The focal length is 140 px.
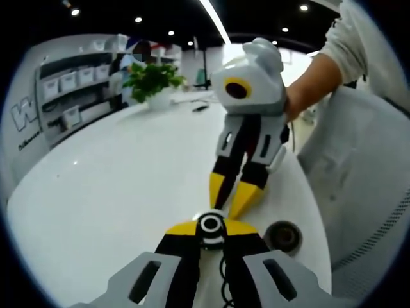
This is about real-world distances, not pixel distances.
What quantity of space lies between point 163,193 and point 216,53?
216.60 inches

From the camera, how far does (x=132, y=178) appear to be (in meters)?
0.208

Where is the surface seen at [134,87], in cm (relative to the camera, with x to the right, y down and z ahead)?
(-40.4, -38.0, 58.9)

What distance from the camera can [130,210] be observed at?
150 mm

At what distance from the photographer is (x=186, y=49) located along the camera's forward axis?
388.0cm

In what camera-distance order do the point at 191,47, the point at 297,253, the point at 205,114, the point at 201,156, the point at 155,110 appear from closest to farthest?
1. the point at 297,253
2. the point at 201,156
3. the point at 205,114
4. the point at 155,110
5. the point at 191,47

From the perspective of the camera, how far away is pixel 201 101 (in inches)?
34.23

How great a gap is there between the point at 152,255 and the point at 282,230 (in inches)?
4.50

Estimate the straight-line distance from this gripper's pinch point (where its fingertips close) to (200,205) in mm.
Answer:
49

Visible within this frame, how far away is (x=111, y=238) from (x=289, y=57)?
5.846 m

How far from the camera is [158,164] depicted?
242 mm

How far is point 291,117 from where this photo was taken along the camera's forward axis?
0.177 metres

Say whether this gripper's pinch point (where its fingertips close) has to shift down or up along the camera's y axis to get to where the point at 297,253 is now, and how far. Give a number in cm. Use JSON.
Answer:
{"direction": "down", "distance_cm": 4.0}

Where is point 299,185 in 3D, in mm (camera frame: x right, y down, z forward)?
(144, 43, 179)

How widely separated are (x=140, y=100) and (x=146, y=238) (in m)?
0.726

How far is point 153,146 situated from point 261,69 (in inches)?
11.14

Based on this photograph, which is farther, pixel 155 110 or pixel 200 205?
pixel 155 110

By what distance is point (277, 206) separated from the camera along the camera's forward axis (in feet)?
0.498

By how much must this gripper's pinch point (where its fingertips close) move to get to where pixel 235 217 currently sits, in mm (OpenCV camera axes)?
(24, 2, 13)

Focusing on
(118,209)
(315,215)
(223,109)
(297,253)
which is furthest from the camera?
(223,109)

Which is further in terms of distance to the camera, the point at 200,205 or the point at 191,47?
the point at 191,47

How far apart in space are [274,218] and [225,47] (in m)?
5.600

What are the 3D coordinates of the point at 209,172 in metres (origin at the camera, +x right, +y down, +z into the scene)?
(0.001, 0.024, 0.217)

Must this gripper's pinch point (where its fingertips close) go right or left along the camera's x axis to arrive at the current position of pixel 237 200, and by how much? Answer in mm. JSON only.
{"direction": "right", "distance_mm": 25}

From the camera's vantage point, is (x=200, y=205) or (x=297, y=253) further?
(x=200, y=205)

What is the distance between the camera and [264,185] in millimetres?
129

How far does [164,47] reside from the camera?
2899 millimetres
